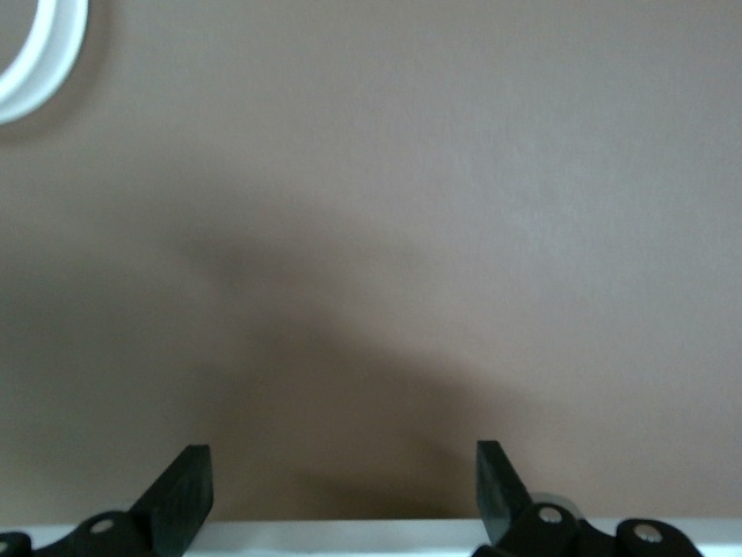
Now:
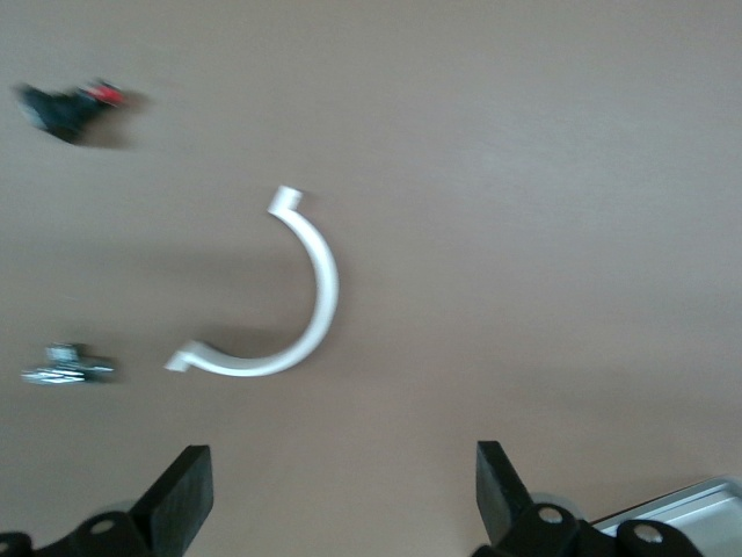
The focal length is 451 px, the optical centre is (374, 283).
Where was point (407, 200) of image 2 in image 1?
out of view
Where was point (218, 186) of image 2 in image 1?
out of view
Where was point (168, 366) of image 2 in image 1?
out of view
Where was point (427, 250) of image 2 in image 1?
[240, 21]
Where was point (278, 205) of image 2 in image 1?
out of view
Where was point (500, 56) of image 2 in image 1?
out of view
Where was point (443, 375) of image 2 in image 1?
[210, 236]
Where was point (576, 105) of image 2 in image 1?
out of view
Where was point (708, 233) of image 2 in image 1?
[684, 163]
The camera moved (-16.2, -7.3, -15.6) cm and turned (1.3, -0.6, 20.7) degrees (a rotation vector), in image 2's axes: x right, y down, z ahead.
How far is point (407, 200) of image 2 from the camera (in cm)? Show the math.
Same point in image 1: out of view, so can't triangulate
Depth by eye ≈ 39.5 cm
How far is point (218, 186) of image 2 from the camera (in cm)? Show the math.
Same point in image 1: out of view, so can't triangulate
Depth by eye ≈ 39.1 cm
